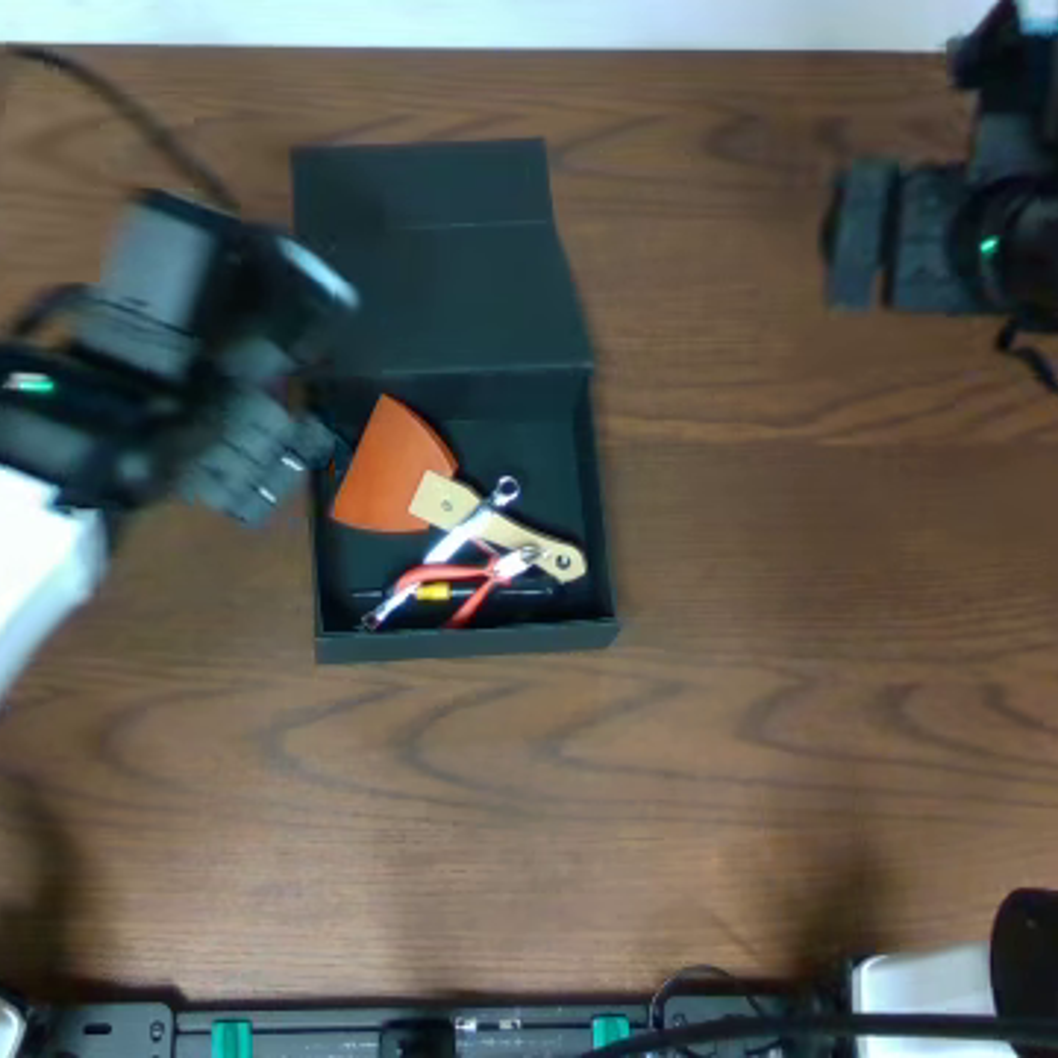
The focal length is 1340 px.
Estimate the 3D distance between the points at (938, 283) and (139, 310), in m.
0.356
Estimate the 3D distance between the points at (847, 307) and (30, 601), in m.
0.403
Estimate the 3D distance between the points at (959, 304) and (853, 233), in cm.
5.7
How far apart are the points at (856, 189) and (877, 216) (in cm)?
1.6
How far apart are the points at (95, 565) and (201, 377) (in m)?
0.146
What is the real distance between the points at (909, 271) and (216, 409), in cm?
32.0
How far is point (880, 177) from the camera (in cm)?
61.4
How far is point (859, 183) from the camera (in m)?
0.614
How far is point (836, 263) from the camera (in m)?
0.623
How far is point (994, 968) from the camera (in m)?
0.506
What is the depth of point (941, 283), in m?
0.606
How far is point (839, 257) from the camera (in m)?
0.622
